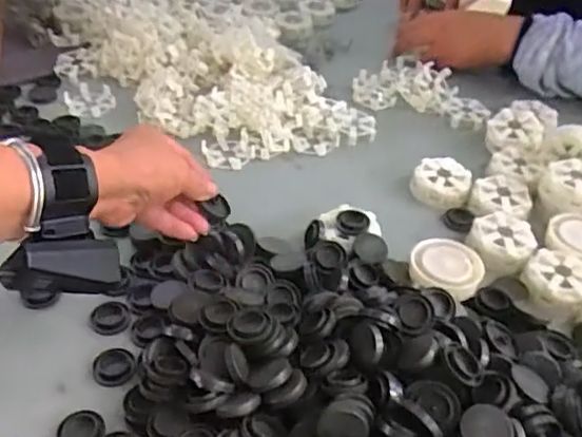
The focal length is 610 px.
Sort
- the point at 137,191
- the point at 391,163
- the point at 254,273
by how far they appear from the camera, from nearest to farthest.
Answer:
the point at 137,191 → the point at 254,273 → the point at 391,163

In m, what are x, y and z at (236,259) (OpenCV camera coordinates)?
(-0.049, 0.037, 0.557)

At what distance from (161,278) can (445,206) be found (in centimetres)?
30.8

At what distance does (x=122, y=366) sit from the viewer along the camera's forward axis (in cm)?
48.4

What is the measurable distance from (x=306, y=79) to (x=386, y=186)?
17.8cm

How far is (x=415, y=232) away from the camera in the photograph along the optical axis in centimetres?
65.1

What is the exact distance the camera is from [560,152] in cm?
68.2

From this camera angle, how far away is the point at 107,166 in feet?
1.356

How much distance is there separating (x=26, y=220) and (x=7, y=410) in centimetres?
17.4

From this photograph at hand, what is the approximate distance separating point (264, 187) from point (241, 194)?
0.088 ft

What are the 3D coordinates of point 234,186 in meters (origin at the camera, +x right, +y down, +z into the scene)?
(-0.062, -0.035, 0.670)

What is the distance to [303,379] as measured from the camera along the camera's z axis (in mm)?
430

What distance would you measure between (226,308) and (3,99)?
18.45 inches

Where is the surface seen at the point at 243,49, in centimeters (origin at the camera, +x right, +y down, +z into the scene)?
(-6.2, -21.8, 79.3)

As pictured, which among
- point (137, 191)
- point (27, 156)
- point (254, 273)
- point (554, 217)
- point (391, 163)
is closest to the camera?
point (27, 156)

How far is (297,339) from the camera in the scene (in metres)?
0.464

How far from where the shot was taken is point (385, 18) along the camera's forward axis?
1017 mm

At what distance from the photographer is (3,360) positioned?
478mm

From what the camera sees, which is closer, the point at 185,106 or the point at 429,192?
the point at 429,192

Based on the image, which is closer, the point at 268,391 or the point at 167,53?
the point at 268,391

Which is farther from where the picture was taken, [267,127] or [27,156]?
[267,127]

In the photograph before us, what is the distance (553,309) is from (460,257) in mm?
92

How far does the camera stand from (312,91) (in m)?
0.758
